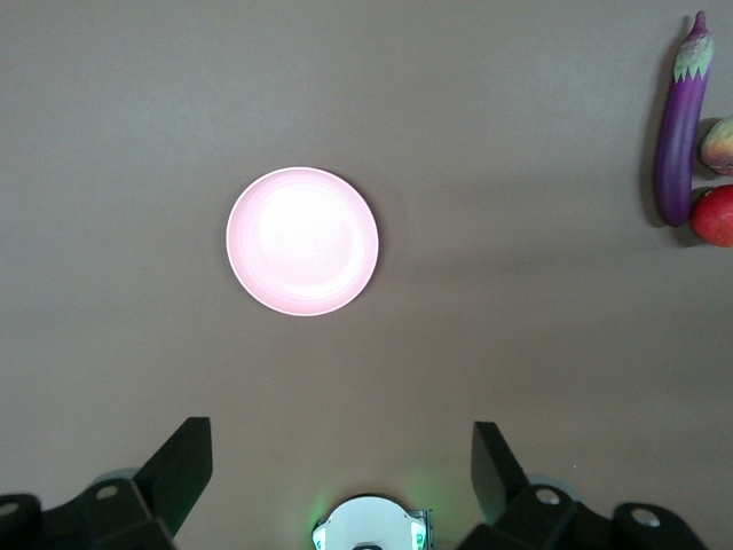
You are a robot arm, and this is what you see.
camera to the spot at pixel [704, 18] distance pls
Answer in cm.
52.1 centimeters
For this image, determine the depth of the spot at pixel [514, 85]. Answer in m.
0.550 meters
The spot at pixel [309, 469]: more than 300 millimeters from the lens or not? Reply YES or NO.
YES
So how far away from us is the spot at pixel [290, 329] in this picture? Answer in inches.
25.2 inches
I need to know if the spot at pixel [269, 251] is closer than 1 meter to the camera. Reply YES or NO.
YES
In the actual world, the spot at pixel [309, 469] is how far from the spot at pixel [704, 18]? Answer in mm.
807 millimeters
